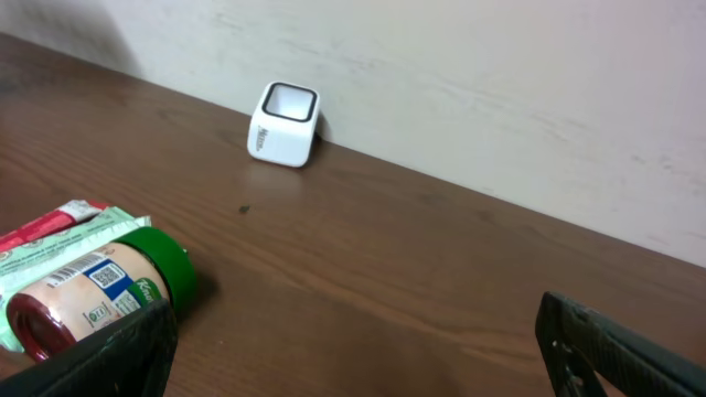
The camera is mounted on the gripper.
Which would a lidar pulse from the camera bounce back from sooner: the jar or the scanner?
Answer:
the jar
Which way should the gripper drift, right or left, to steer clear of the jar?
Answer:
right
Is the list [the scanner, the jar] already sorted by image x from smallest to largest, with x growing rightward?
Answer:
no
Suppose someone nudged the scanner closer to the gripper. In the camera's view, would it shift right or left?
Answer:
right
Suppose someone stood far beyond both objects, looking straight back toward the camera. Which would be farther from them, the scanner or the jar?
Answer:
the jar
